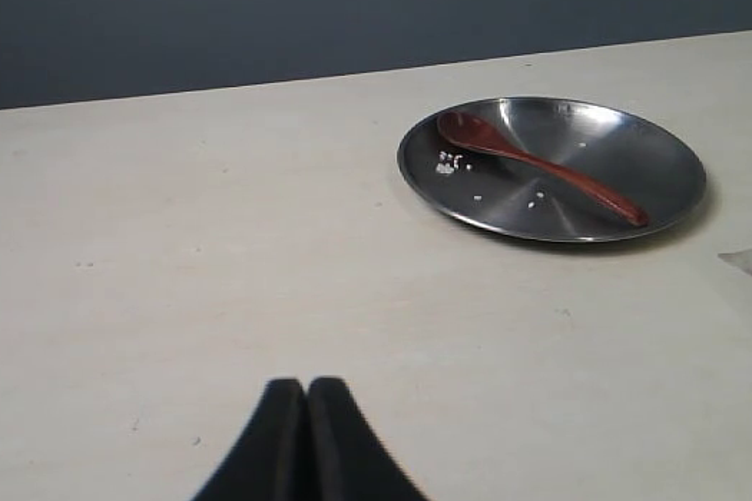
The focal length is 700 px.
- required lateral move for the spoon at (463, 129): Right.
- left or right from the gripper to the plate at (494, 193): Right.
- the spoon forward distance from tips along the approach axis: 42.4 centimetres.
